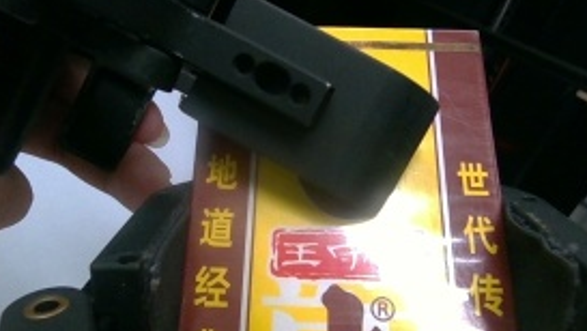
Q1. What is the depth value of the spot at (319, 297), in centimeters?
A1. 7.2 cm.

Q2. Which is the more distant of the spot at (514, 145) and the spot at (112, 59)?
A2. The spot at (514, 145), it's more distant.

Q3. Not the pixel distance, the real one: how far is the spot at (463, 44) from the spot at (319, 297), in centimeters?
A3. That's roughly 5.6 cm.

